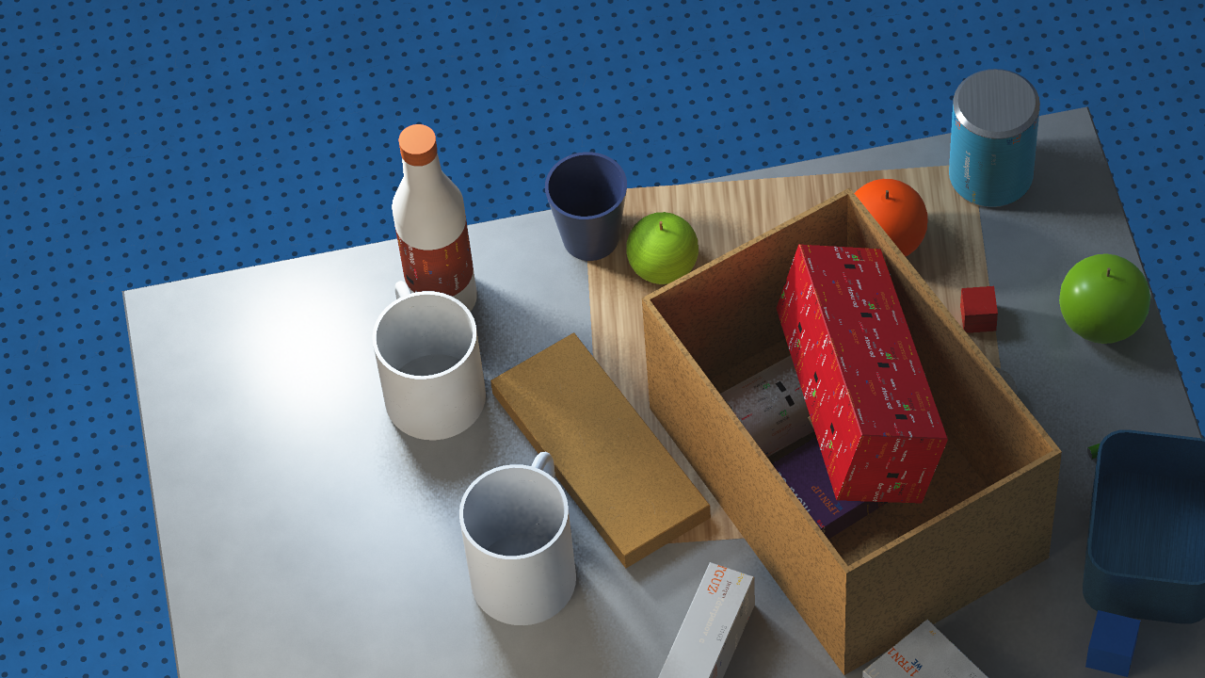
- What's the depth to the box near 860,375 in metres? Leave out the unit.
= 2.65
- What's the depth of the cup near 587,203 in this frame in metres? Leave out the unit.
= 2.98
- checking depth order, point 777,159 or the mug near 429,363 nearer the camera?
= mug near 429,363
